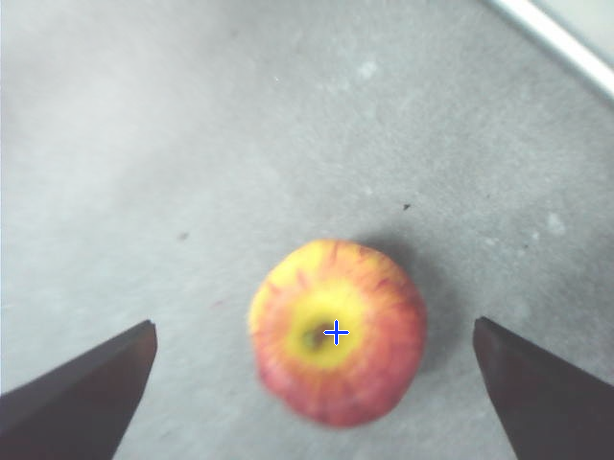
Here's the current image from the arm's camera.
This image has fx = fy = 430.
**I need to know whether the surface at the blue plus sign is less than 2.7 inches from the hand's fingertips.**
Yes

